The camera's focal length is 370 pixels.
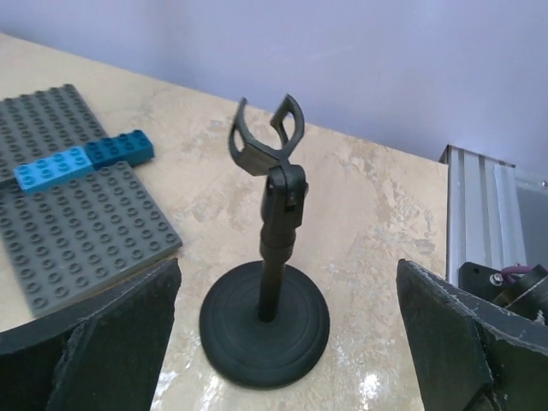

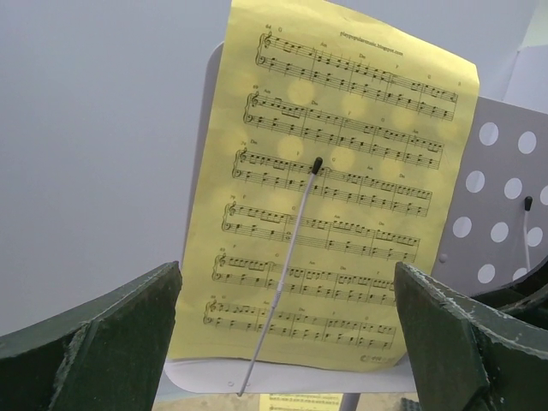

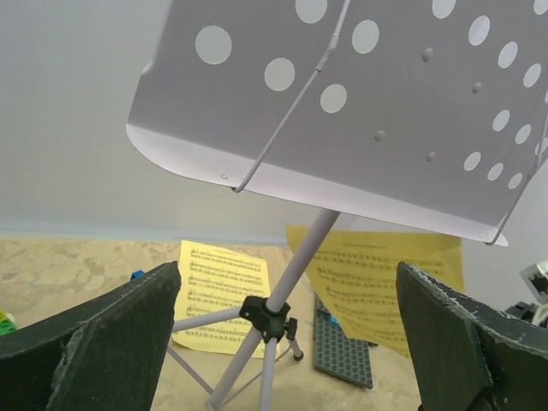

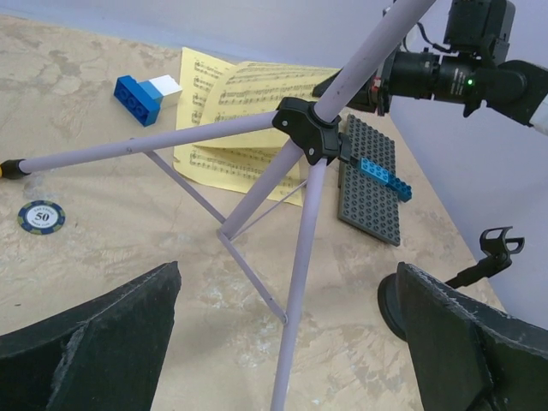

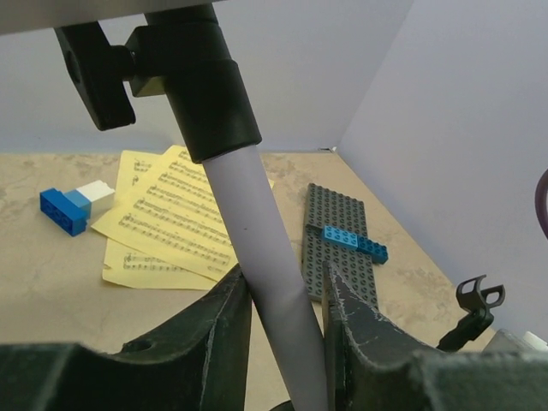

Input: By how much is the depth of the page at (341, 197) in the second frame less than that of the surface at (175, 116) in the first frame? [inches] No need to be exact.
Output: 8 in
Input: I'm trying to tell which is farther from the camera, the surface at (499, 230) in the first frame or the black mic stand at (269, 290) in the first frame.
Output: the surface at (499, 230) in the first frame
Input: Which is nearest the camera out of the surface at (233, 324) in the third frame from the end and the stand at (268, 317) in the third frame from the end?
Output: the stand at (268, 317) in the third frame from the end
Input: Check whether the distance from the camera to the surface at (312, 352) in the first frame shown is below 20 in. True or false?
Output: true
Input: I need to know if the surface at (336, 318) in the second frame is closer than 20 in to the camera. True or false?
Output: true
